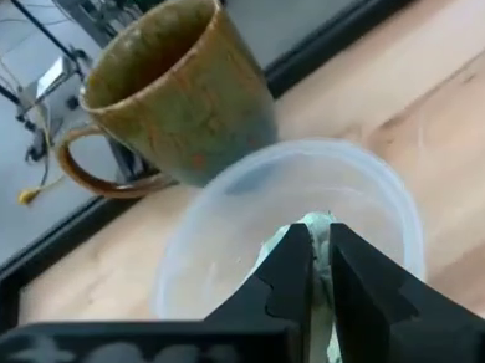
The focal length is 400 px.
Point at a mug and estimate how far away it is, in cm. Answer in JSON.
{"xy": [173, 90], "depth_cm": 20.4}
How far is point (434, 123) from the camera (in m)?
0.26
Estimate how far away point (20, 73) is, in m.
3.19
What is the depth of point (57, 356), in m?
0.04
